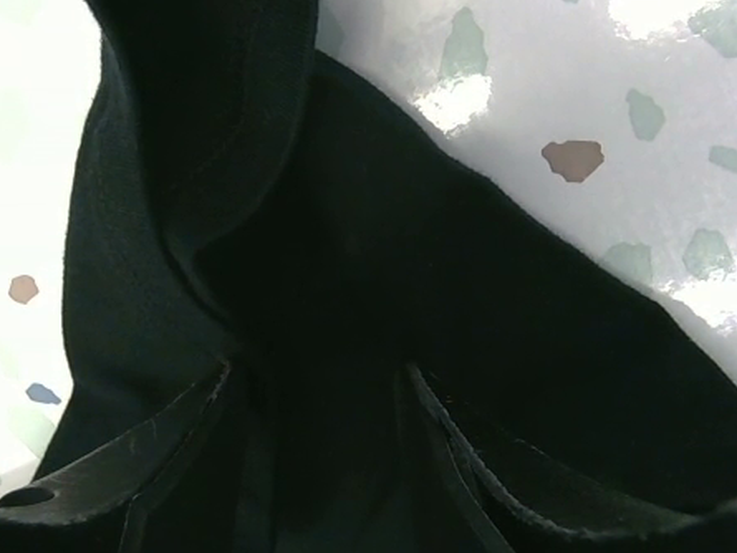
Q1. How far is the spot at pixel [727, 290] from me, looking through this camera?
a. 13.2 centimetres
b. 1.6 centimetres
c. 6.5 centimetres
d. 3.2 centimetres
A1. a. 13.2 centimetres

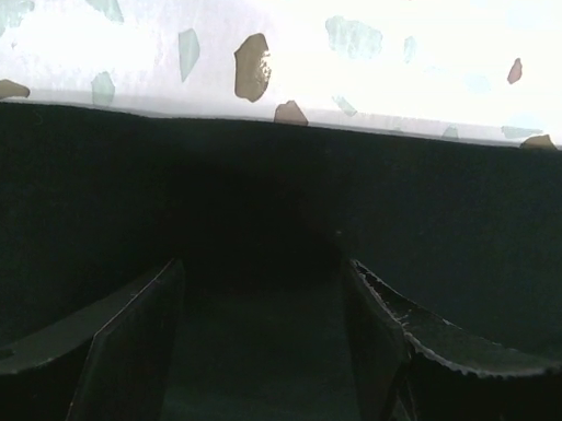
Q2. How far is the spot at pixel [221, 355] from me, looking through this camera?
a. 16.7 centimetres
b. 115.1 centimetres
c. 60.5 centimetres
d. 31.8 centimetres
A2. a. 16.7 centimetres

